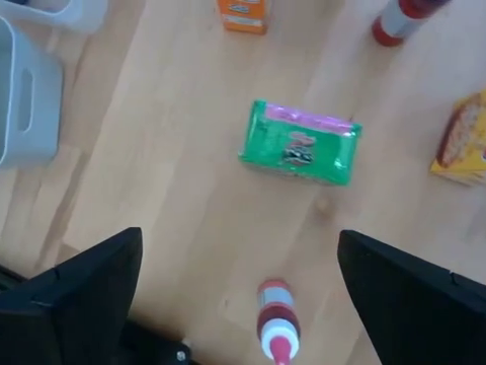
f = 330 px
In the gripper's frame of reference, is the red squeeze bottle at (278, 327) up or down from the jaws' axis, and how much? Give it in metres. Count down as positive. 0.126
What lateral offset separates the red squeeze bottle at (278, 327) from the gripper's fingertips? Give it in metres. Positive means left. -0.042
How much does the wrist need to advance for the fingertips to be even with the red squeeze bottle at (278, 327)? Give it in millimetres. 95
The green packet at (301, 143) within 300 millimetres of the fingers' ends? Yep
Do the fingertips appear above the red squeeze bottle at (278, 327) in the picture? Yep
